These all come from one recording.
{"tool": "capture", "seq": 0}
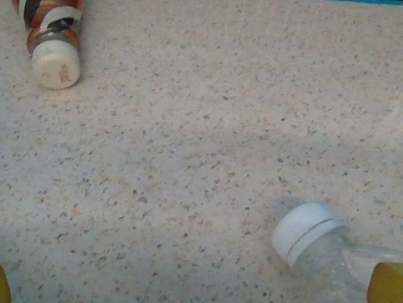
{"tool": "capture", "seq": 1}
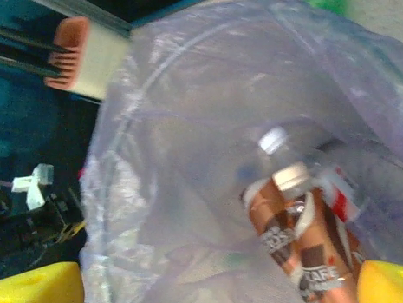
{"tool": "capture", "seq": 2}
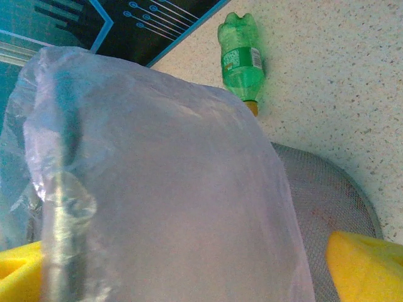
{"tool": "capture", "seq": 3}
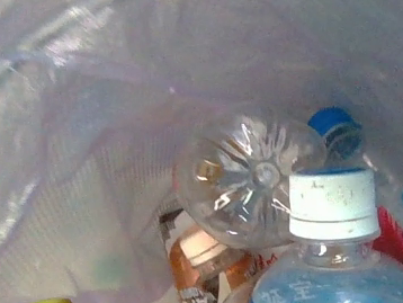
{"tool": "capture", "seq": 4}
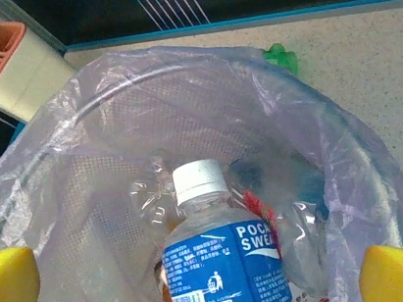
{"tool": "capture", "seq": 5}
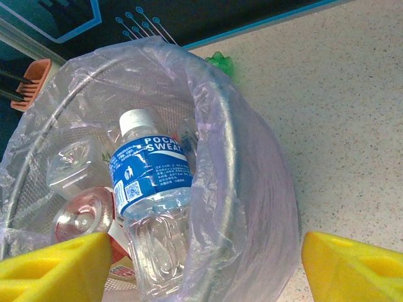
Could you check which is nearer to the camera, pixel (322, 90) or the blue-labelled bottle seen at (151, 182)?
blue-labelled bottle seen at (151, 182)
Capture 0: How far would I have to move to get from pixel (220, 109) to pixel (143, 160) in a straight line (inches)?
2.8
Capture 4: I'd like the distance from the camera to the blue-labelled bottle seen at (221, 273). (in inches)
7.4
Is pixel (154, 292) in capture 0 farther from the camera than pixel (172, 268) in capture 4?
No
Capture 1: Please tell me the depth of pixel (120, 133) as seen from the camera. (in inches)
11.4
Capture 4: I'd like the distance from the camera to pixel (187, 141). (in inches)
12.4
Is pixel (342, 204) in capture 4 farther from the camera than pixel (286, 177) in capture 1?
No
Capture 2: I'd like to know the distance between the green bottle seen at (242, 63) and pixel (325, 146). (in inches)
6.2
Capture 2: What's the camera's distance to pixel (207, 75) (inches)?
19.6
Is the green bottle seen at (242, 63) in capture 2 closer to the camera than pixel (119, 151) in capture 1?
No
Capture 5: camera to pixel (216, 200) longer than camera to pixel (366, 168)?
No
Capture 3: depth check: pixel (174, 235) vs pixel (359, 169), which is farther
pixel (174, 235)
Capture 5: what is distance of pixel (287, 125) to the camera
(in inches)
16.5
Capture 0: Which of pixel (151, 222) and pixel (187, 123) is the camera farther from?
pixel (187, 123)
